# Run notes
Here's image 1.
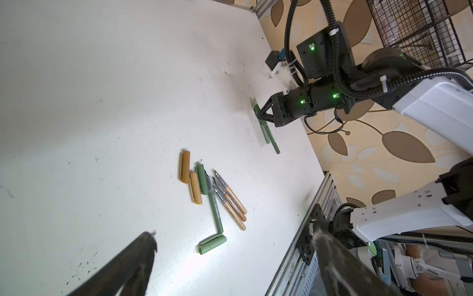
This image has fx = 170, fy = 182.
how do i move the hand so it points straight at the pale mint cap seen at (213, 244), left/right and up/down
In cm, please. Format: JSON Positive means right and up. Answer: {"right_cm": -4.1, "up_cm": -20.2}
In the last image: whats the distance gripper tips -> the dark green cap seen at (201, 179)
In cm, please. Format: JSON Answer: {"result_cm": 24.2}
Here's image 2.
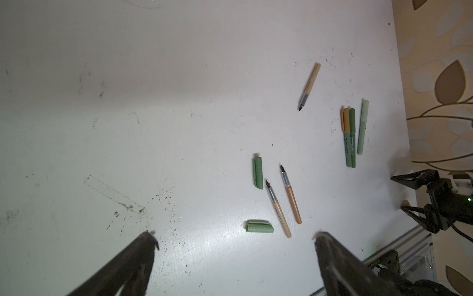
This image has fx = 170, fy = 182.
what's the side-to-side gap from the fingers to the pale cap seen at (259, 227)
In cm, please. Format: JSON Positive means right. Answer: {"right_cm": 4.6}
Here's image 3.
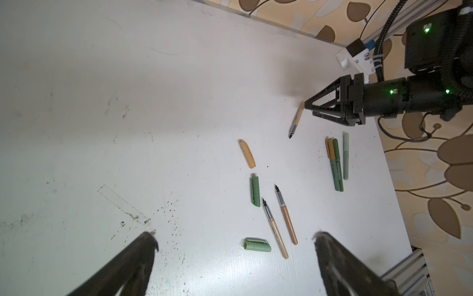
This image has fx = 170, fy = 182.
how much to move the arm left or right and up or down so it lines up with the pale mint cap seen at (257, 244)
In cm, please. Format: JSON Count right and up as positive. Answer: {"right_cm": 4.4, "up_cm": -21.3}
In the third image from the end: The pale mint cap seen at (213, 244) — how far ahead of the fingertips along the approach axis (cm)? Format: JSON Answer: {"result_cm": 13.8}
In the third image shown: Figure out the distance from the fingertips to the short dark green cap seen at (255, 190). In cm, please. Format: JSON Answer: {"result_cm": 25.3}
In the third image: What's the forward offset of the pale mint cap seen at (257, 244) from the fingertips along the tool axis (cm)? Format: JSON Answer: {"result_cm": 14.5}
